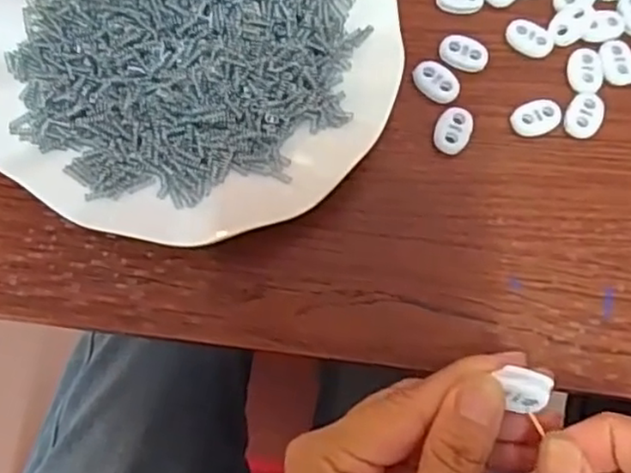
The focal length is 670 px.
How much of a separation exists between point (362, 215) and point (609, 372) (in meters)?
0.117

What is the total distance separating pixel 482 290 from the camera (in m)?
0.288

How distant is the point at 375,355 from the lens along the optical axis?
28.6 cm

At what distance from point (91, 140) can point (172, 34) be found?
0.061 metres

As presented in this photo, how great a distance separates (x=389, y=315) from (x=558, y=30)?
160 millimetres

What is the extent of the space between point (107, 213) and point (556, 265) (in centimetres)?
19.0

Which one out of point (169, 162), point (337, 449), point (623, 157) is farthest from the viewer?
point (623, 157)

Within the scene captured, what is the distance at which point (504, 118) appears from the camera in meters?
0.311

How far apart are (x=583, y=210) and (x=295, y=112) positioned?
134 mm

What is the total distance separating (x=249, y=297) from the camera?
28.6 centimetres

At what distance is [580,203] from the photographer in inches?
11.97

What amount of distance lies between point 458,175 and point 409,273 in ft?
0.169

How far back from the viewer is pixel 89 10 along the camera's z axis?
29.5cm

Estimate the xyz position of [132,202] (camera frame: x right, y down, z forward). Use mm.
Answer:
(-75, -14, 273)

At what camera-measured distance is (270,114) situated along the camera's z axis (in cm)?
28.9

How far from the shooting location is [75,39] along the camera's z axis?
292 millimetres

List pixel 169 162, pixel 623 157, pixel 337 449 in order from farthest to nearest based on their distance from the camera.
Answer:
pixel 623 157, pixel 169 162, pixel 337 449

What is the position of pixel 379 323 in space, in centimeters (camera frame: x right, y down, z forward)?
(2.7, 3.6, 28.5)

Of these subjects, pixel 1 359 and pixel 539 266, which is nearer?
pixel 539 266

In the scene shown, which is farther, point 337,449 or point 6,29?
point 6,29

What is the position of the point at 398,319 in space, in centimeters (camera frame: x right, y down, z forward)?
(3.4, 3.4, 28.5)

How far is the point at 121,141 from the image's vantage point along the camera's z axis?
281 mm

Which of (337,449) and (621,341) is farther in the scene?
(621,341)
